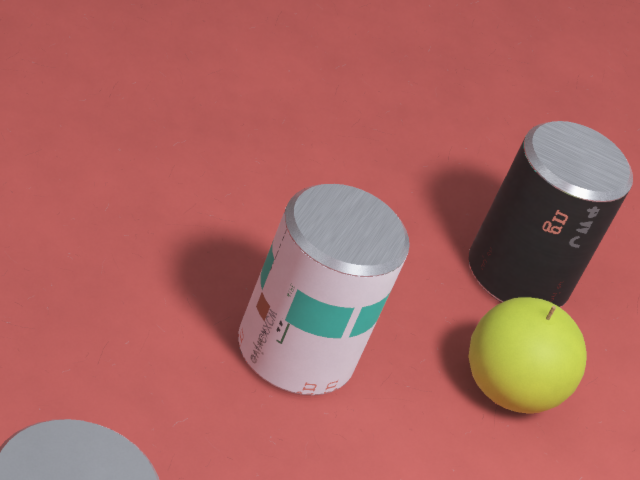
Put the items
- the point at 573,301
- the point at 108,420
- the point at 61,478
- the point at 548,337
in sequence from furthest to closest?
the point at 573,301 → the point at 548,337 → the point at 108,420 → the point at 61,478

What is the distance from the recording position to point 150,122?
1162 mm

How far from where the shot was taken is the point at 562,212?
3.520 ft

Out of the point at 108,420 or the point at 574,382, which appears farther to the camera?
the point at 574,382

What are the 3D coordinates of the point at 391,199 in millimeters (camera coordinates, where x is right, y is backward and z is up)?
(49, -1179, 28)

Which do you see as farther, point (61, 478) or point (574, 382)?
point (574, 382)

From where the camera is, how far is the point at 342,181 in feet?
3.862

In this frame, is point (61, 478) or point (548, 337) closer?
point (61, 478)

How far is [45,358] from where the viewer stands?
0.982 m

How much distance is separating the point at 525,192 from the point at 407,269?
100mm

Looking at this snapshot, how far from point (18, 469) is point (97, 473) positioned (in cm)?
3.4

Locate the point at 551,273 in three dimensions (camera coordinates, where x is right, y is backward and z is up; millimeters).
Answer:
(149, -1107, -22)

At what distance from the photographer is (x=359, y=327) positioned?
0.986 m

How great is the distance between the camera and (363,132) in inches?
48.18

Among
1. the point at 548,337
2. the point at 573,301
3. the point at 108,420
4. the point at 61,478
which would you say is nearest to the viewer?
the point at 61,478

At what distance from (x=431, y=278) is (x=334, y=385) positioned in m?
0.143

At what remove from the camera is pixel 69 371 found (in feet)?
3.217

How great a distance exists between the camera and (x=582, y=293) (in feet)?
3.828

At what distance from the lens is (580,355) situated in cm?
103.6

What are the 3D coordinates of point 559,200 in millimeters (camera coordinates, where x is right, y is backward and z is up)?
(149, -1068, 25)

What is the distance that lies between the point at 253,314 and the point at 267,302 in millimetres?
21

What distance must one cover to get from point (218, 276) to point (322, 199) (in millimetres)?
121

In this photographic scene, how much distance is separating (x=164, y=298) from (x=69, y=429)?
0.965 feet
